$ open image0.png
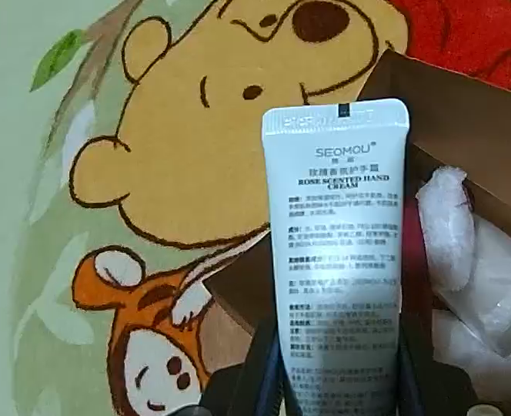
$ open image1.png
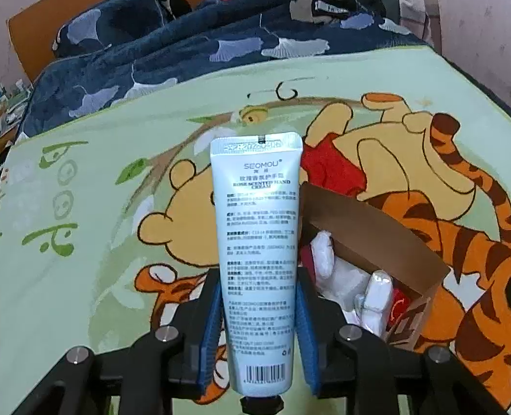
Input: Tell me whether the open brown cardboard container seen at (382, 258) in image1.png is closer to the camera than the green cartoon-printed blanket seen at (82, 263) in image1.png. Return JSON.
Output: {"result": true}
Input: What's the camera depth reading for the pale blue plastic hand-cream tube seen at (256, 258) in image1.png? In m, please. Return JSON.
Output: {"result_m": 0.107}
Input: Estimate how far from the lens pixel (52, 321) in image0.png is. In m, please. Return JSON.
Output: {"result_m": 0.434}
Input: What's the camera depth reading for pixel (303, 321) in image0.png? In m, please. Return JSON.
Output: {"result_m": 0.106}
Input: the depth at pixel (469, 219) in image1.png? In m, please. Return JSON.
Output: {"result_m": 0.500}
